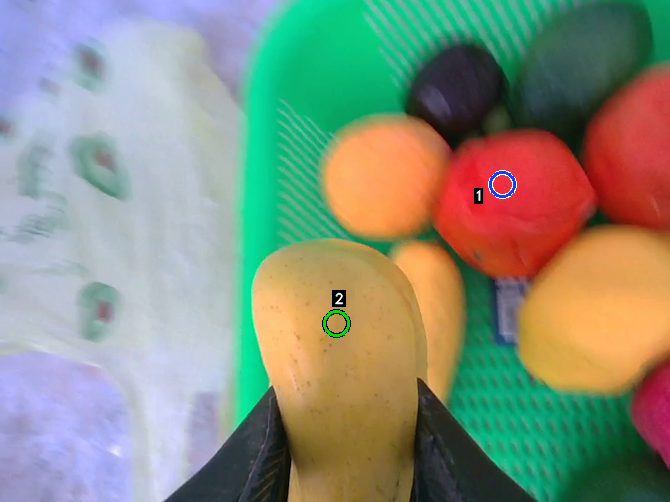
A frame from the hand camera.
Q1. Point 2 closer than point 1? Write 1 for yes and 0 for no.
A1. 1

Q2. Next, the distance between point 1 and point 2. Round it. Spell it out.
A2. Fourteen centimetres.

